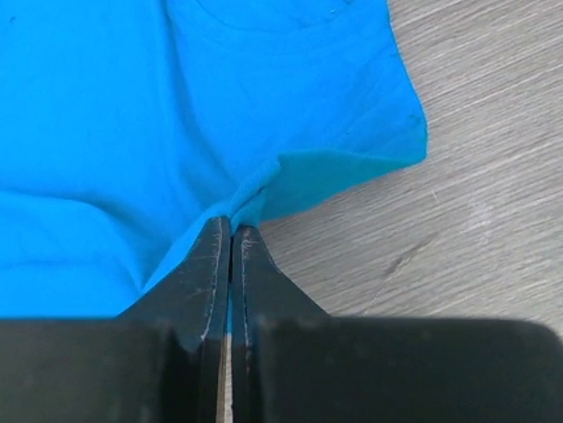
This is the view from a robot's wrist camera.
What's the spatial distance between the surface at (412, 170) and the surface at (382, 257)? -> Roughly 5.5 centimeters.
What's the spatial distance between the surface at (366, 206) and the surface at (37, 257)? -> Roughly 22.3 centimeters.
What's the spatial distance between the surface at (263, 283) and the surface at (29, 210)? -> Roughly 30.4 centimeters.
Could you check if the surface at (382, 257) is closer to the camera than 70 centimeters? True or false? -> true
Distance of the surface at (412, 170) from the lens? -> Depth: 31.3 centimeters.
